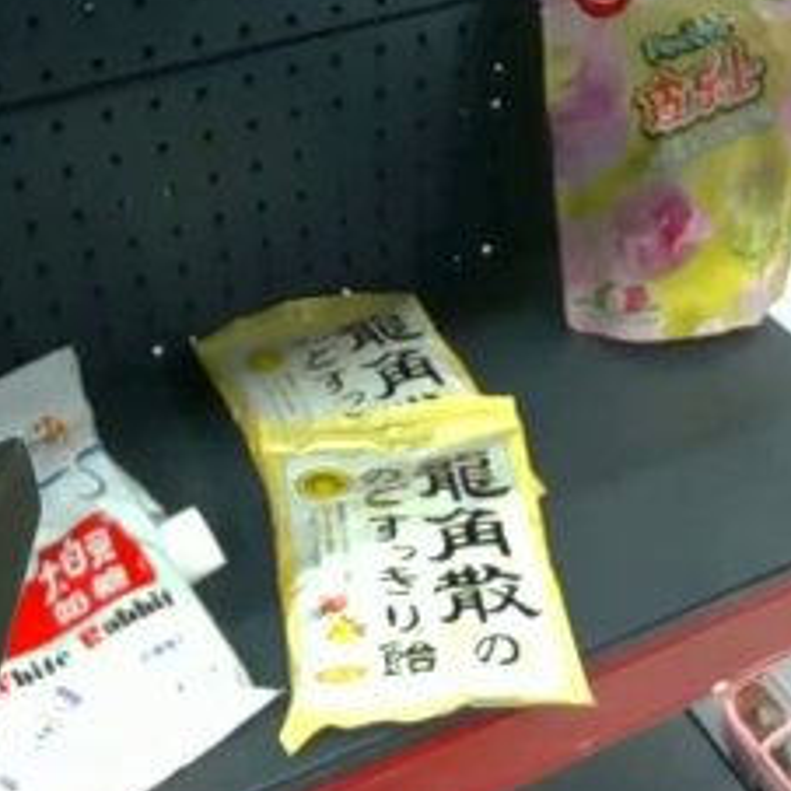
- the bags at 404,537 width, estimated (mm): 123
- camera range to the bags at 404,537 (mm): 539
